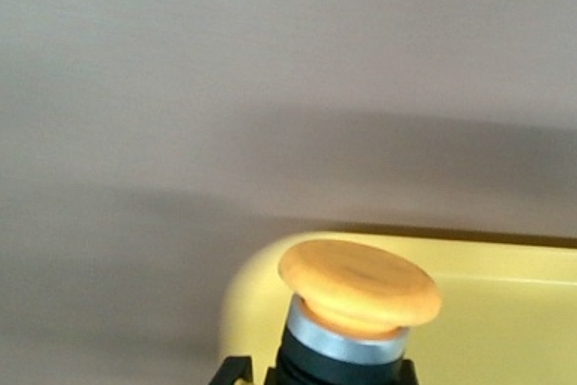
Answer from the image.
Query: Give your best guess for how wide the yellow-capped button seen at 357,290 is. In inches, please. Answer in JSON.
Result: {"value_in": 1.5}
